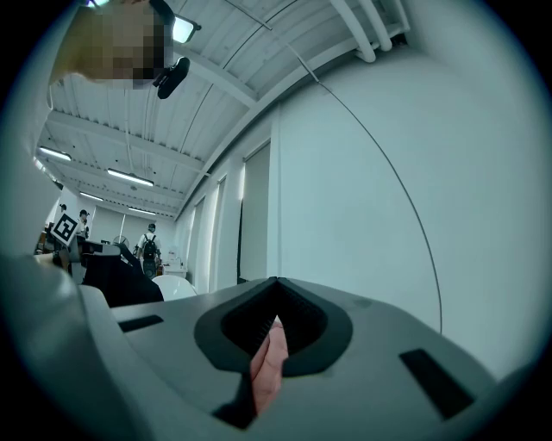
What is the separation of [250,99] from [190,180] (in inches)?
105.47

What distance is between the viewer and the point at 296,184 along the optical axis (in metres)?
0.80

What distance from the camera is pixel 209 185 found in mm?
2365

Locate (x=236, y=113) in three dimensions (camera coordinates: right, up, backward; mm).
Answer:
(-550, 1363, -1398)

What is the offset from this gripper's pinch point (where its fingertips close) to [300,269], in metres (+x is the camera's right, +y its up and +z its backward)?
(0.123, -0.225, -0.550)

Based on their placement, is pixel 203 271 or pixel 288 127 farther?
pixel 203 271

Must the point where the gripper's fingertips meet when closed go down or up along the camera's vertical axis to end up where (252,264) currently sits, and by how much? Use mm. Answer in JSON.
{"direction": "down", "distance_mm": 442}

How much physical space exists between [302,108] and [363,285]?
51.69 inches

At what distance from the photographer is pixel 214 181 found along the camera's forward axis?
2.36m

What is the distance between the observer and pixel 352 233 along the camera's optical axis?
20.26 inches

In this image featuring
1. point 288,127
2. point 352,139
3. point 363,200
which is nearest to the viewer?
point 363,200

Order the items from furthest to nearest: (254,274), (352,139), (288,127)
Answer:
(254,274), (288,127), (352,139)

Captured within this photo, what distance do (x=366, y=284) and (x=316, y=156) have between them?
0.71 m

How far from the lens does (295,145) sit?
0.88 m

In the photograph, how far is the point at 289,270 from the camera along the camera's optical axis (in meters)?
0.70

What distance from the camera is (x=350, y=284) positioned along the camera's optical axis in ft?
1.54

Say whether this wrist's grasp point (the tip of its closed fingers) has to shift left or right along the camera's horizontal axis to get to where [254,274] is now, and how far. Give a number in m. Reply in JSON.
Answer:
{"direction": "left", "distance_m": 0.230}

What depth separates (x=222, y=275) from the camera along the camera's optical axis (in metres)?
1.30

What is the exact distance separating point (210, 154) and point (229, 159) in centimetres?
74.2

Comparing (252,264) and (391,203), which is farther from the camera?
(252,264)

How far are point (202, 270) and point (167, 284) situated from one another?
752 mm

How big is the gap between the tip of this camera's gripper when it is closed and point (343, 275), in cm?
52.6

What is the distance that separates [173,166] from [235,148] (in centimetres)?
178.4

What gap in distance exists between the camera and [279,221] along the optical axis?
0.83m

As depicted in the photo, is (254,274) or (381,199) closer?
(381,199)

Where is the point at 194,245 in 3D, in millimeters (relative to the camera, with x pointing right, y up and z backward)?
(-2026, -681, -2780)

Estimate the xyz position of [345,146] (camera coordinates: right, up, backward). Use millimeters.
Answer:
(358, 376, -604)
